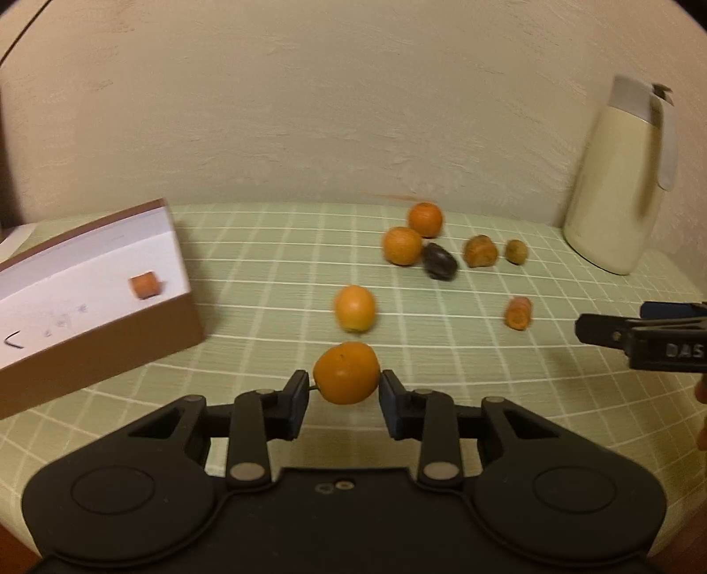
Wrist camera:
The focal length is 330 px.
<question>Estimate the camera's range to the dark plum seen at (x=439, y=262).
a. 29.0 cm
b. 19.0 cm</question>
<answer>a</answer>
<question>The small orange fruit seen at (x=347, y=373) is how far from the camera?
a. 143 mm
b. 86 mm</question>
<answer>a</answer>
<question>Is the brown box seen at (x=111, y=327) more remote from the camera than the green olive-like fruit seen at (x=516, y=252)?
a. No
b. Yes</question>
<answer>a</answer>
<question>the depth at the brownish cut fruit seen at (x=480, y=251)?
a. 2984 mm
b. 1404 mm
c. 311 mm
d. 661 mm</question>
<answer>c</answer>
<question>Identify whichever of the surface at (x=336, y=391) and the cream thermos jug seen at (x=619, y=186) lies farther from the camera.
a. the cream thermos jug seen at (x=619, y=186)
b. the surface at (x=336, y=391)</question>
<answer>a</answer>
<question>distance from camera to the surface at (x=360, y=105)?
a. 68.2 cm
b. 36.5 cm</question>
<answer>b</answer>
